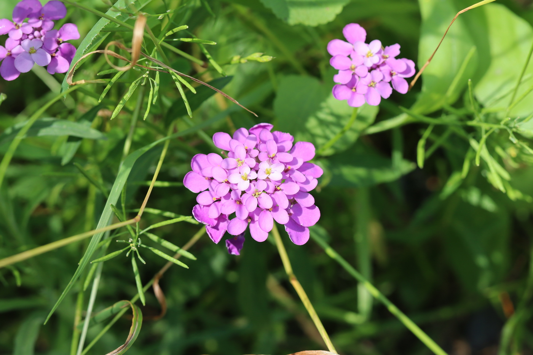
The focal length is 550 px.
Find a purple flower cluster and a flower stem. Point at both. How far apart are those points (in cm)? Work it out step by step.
Purple flower cluster: pixel (254, 186), depth ≈ 15.4 cm
Flower stem: pixel (300, 290), depth ≈ 18.6 cm
Offset across the image ≈ 3.8 cm
Depth offset = 18.6 − 15.4 = 3.2 cm
Total distance = √(offset across the image² + depth offset²) = √(3.8² + 3.2²) = 5.0 cm
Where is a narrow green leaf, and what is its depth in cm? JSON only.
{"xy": [167, 223], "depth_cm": 17.0}
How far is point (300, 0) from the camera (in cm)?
19.5
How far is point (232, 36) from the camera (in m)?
0.248
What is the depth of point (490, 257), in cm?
27.8
